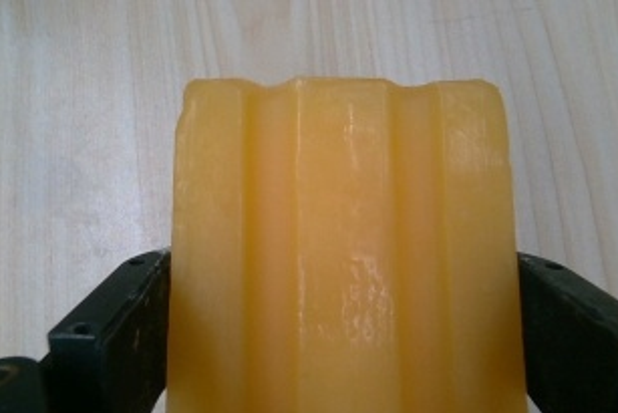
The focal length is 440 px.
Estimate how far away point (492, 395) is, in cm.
7.6
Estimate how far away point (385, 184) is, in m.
0.080
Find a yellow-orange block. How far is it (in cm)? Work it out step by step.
Pixel: (345, 379)
Edges: (172, 281), (516, 281)
Span in pixels = 516 − 172 = 344 px
Physical span ≈ 6.3 cm
Depth = focal length × physical span / span in pixels = 440 × 6.3 / 344 = 8.1 cm
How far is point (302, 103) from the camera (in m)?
0.081
